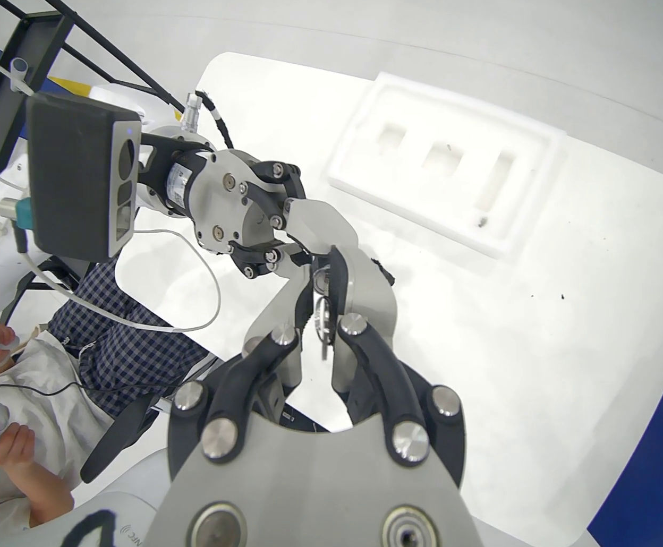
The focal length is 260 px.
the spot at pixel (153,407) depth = 62.4 cm.
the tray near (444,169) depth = 39.6 cm.
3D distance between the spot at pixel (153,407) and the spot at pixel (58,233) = 71.9 cm.
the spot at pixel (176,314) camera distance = 51.2 cm.
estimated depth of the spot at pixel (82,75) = 150.0 cm.
